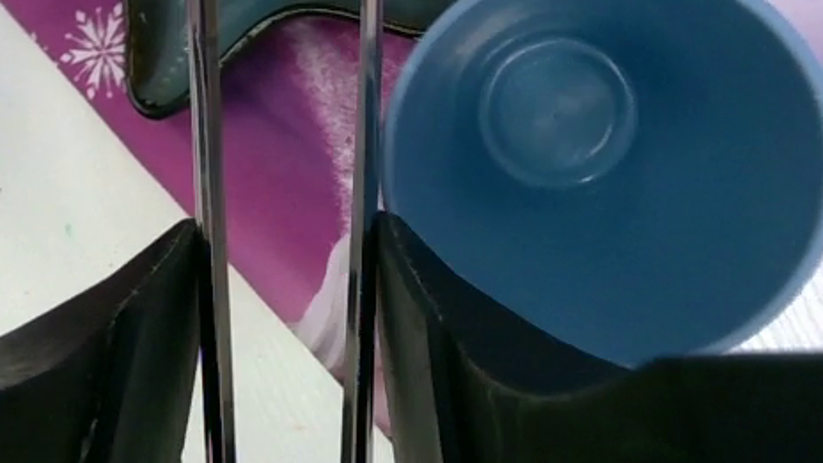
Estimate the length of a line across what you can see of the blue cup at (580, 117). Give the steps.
Real size ≈ 8.3 cm
Endpoints: (437, 25), (813, 267)
Size in pixels = √((813 − 437)² + (267 − 25)²) = 447 px
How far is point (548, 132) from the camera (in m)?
0.258
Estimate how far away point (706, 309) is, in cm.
14.1
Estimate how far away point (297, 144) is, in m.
0.285
